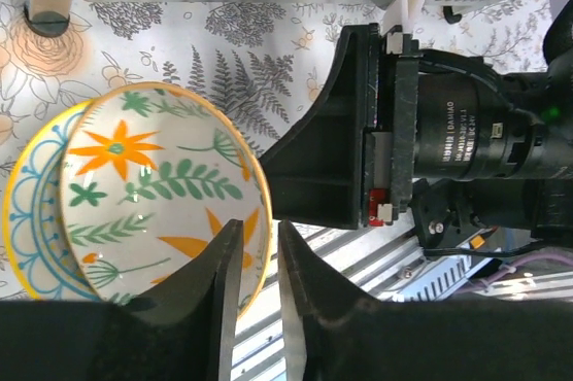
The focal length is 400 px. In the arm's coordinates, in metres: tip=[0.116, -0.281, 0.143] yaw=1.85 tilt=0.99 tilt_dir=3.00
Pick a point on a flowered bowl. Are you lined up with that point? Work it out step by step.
Flowered bowl: at (159, 170)
Going straight down, the gripper lands at: (189, 215)
Error right in the image: about -0.014 m
Error up in the image: about 0.024 m
Image right, in the arm's axes = (cos(yaw), sin(yaw)) = (cos(1.85), sin(1.85)) = (-0.276, 0.961)
Image up, in the arm's axes = (-sin(yaw), cos(yaw)) = (-0.961, -0.276)
Move = error right * image right + error up * image up = -0.014 * (-0.276, 0.961) + 0.024 * (-0.961, -0.276) = (-0.019, -0.020) m
New position = tip + move = (0.116, -0.281) + (-0.019, -0.020) = (0.097, -0.301) m
Length of the move = sqrt((-0.019)^2 + (-0.020)^2) = 0.028 m
Lined up (within 0.02 m)? 0.028 >= 0.02, so no
